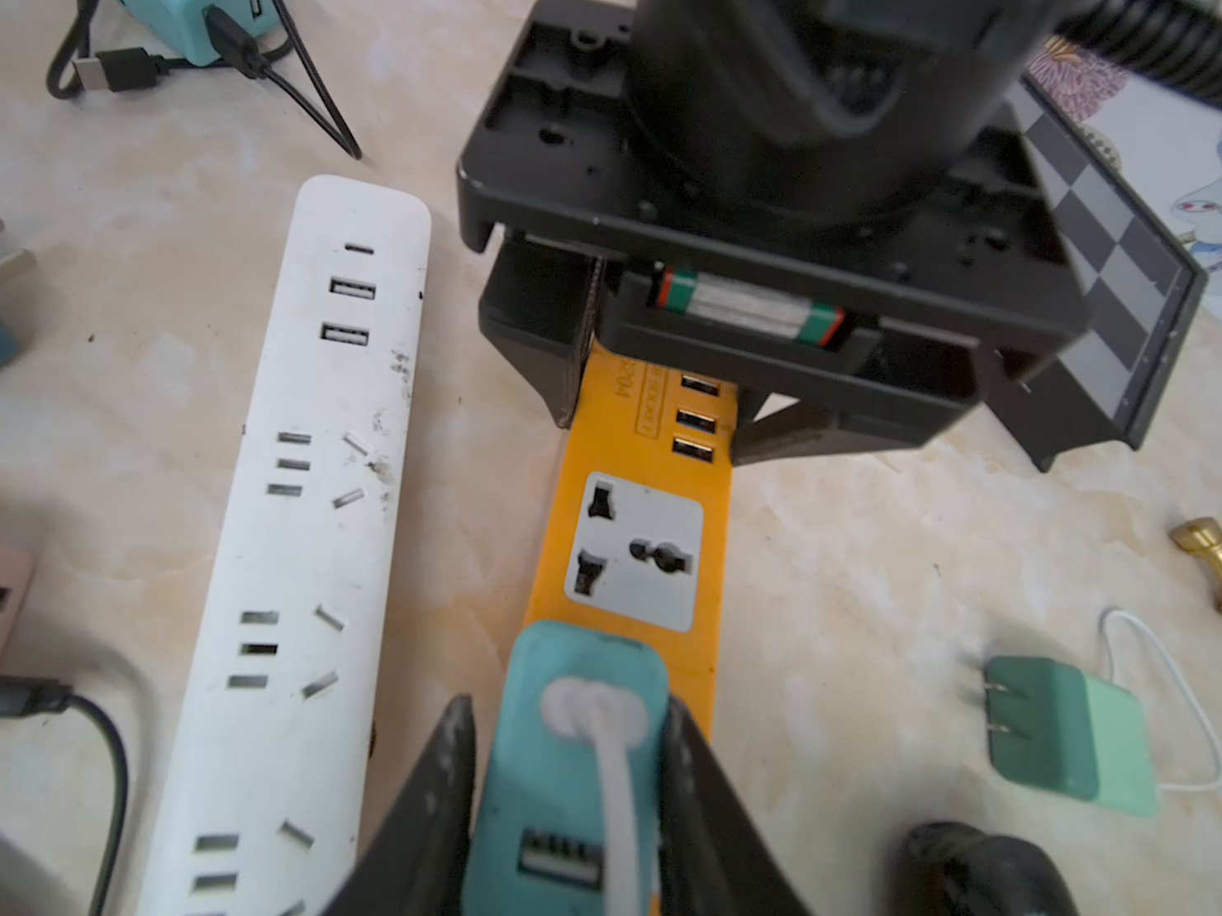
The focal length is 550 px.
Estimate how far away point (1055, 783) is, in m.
0.192
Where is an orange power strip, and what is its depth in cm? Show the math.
Pixel: (549, 548)
Endpoints: (549, 515), (726, 558)
Apparent size = sqrt((726 - 549)**2 + (558 - 515)**2) = 182 px
Real size ~ 5.3 cm
Distance from the camera = focal length * real size / apparent size = 550 * 5.3 / 182 = 16.0 cm
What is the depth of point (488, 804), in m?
0.084
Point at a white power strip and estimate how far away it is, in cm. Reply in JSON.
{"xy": [301, 548], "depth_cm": 13.6}
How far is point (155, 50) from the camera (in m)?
0.194
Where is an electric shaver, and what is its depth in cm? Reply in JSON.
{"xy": [991, 882], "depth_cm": 16.2}
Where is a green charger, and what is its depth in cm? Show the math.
Pixel: (1066, 738)
Endpoints: (1055, 793), (1088, 674)
Apparent size = sqrt((1088 - 1055)**2 + (793 - 674)**2) = 123 px
Real size ~ 4.2 cm
Distance from the camera = focal length * real size / apparent size = 550 * 4.2 / 123 = 18.8 cm
